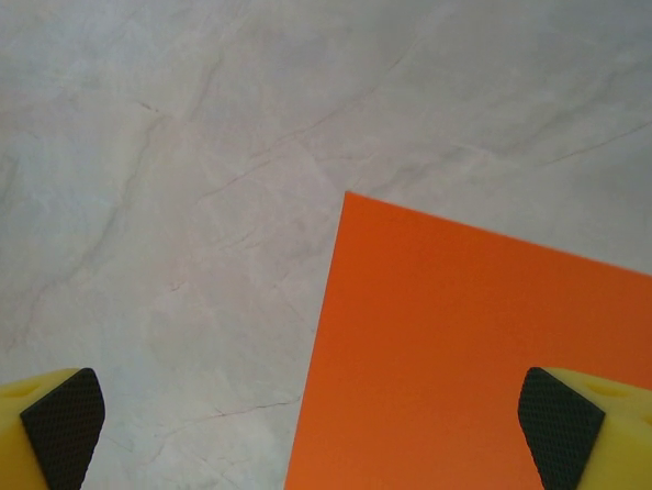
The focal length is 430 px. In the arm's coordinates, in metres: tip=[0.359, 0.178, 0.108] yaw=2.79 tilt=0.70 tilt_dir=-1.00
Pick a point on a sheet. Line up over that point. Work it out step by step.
Sheet: at (485, 358)
Where the gripper would land: (445, 302)
Error right in the image ≈ 0.015 m
Error up in the image ≈ -0.021 m
Image right, in the arm's axes = (cos(yaw), sin(yaw)) = (cos(2.79), sin(2.79)) = (-0.939, 0.344)
Image up, in the arm's axes = (-sin(yaw), cos(yaw)) = (-0.344, -0.939)
Move = error right * image right + error up * image up = 0.015 * (-0.939, 0.344) + (-0.021) * (-0.344, -0.939) = (-0.007, 0.025) m
Target = tip + move = (0.359, 0.178) + (-0.007, 0.025) = (0.352, 0.203) m
Length of the move = sqrt((-0.007)^2 + 0.025^2) = 0.026 m
Lined up already (within 0.02 m)? 0.026 >= 0.02, so no
